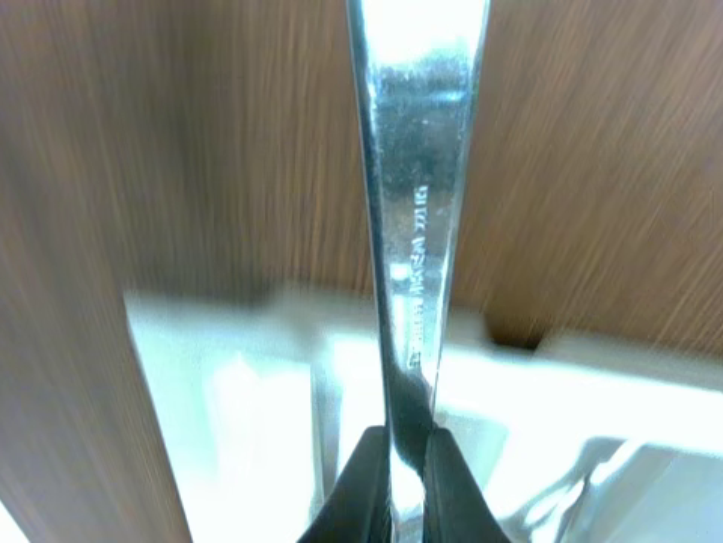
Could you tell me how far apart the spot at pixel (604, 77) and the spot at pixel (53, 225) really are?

They're about 0.200 m apart.

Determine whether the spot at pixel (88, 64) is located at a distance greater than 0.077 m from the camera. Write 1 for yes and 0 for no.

1

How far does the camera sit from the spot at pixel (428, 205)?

0.068 m from the camera.

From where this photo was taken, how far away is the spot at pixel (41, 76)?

Roughly 0.161 m.

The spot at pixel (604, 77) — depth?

Maybe 0.127 m.

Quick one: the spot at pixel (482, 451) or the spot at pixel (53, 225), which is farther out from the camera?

Probably the spot at pixel (482, 451).

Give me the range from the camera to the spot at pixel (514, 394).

Somewhere near 0.204 m.

